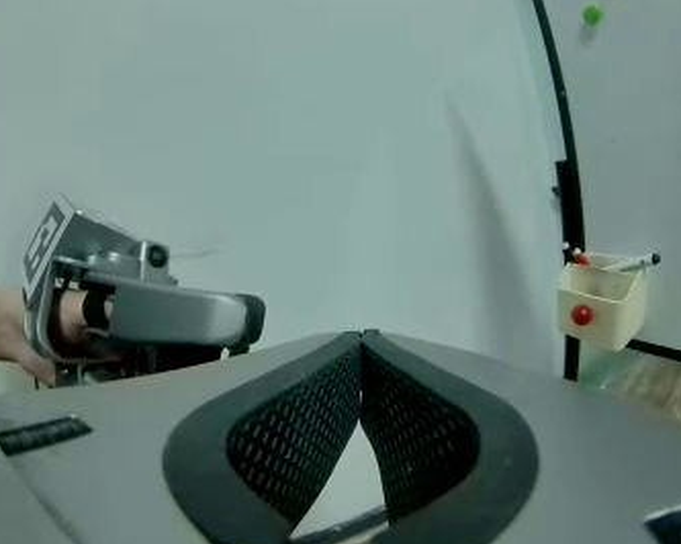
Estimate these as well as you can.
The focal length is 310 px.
**Would you say the spot at 111,119 is behind the spot at 405,76, depth-wise, from the camera's view? Yes or no?**
No.

**Estimate the true distance between the spot at 111,119 and the spot at 405,76. Round it.**
73 cm.

**Which is further into the scene, the spot at 393,13 or the spot at 459,82?**
The spot at 459,82.

**Tell me whether the spot at 598,80 is closer to the camera than the spot at 262,97. Yes or no?**
Yes.

**Between the spot at 262,97 and the spot at 393,13, what's the distance? Round it.**
48 cm.

